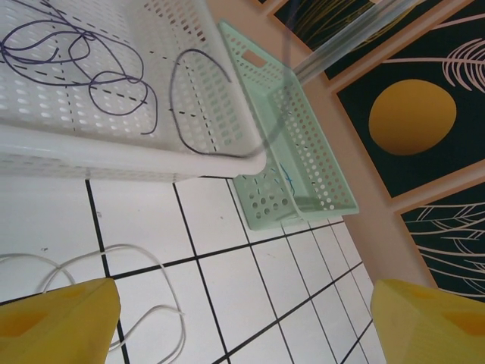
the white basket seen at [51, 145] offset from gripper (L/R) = left: 0.09 metres
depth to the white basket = 0.14 metres
